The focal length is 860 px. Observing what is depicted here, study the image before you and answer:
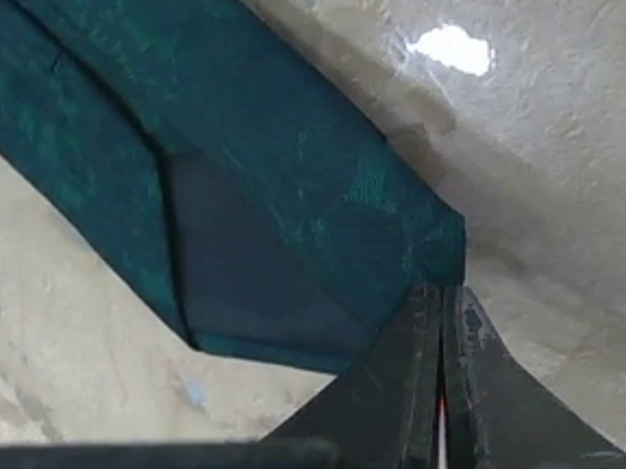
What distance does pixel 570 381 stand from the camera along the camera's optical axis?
17.3 cm

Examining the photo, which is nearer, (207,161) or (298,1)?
(298,1)

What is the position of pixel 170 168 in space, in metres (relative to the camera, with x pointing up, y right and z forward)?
(0.015, -0.031, 0.200)

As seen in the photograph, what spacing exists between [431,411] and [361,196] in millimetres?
86

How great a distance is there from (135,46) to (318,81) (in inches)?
1.64

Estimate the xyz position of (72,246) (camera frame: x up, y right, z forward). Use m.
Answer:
(-0.003, -0.061, 0.232)

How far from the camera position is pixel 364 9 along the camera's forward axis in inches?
6.52

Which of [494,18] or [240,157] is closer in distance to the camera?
[494,18]

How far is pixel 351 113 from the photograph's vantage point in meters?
0.173

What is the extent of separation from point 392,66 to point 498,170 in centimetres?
2.9

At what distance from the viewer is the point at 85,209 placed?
0.217 metres

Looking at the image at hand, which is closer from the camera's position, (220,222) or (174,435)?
(220,222)

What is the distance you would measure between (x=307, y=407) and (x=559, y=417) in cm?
2.6

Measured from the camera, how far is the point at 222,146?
0.613 ft

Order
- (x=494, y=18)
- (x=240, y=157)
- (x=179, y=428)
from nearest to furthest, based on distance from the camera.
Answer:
1. (x=494, y=18)
2. (x=240, y=157)
3. (x=179, y=428)

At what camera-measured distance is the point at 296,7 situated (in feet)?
0.568

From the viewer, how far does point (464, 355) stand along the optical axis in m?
0.105

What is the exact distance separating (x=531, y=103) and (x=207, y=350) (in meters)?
0.105

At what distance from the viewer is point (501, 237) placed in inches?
6.65

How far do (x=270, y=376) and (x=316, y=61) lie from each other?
0.081 meters

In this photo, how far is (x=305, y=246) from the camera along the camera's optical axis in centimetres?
18.6

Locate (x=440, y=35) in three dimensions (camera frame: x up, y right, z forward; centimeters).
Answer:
(3.8, 2.4, 16.0)

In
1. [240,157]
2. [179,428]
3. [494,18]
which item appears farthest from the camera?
[179,428]
